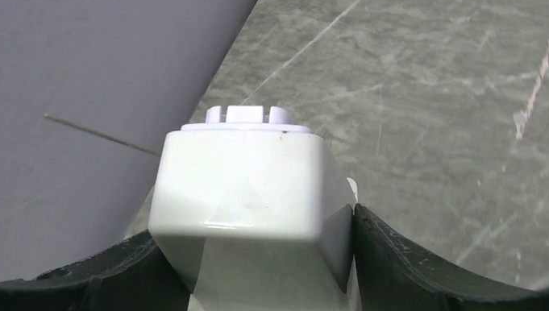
What's the camera's distance to the spot at (306,154)? -> about 0.075 m
What's the camera's distance to the spot at (97,33)? -> about 0.263 m
What's the camera's distance to the spot at (497,144)? -> about 0.271 m
What's the camera's distance to the spot at (326,136)? -> about 0.307 m
What's the camera's distance to the spot at (225,220)? -> about 0.072 m
What's the camera's distance to the spot at (421,275)? -> about 0.073 m
